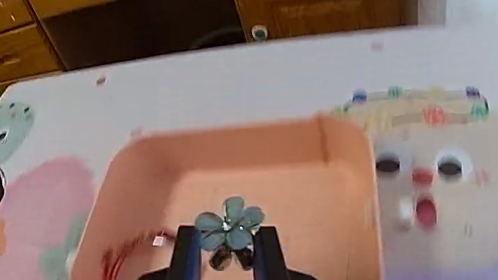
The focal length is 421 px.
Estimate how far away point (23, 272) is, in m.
0.294
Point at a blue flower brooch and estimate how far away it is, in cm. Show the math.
Position in the image: (229, 224)
Endpoints: (216, 269), (236, 196)
Span in pixels = sqrt((236 - 216)^2 + (269 - 196)^2) = 76 px
Actual span ≈ 2.5 cm
Distance = focal length * actual span / span in pixels = 421 * 2.5 / 76 = 13.8 cm
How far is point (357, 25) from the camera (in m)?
0.816
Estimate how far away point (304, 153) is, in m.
0.284
